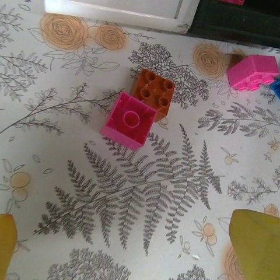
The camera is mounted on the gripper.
**What move in the plane at right angles to the fingers makes the tool tip face the orange brick @ (154, 93) head-on?
1) left by 2.7 centimeters, then down by 2.6 centimeters 2) left by 2.7 centimeters, then up by 2.6 centimeters 3) right by 2.7 centimeters, then up by 2.6 centimeters 4) right by 2.7 centimeters, then down by 2.6 centimeters**
3)

**how far is the orange brick @ (154, 93) in front of gripper along the direction its pointing
1) 5.9 centimeters 2) 11.2 centimeters**
2)

**tcp to the pink brick @ (128, 120) along the approach axis, how far
1) 14.0 centimeters 2) 8.9 centimeters**
2)

**How far must I translate sideways so my jaws align with the pink brick @ (128, 120)?**
Right by 0.6 centimeters

**How much up-down offset separates the pink brick @ (128, 120) from the TCP's approach line in the tool frame?**
Up by 1.1 centimeters

